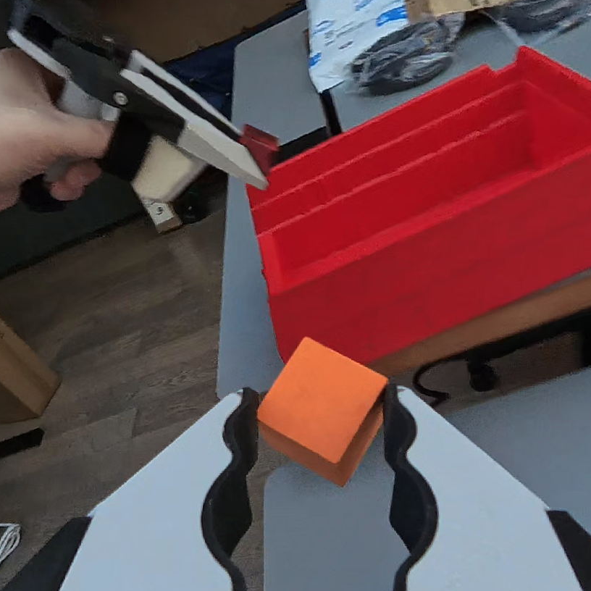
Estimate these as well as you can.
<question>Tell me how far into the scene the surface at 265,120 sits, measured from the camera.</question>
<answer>Measured from the camera, the surface at 265,120 is 106.4 cm away.</answer>
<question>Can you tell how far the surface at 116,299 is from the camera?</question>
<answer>In camera coordinates, the surface at 116,299 has a depth of 289.5 cm.</answer>
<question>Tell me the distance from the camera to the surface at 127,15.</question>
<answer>The depth of the surface at 127,15 is 332.5 cm.</answer>
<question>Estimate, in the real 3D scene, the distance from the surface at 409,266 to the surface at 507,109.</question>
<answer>A string stretched from the surface at 409,266 to the surface at 507,109 would measure 25.5 cm.</answer>
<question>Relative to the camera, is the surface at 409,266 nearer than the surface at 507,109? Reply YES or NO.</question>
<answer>YES</answer>
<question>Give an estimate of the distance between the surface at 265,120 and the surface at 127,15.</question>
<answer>The estimated distance from the surface at 127,15 to the surface at 265,120 is 258.0 cm.</answer>
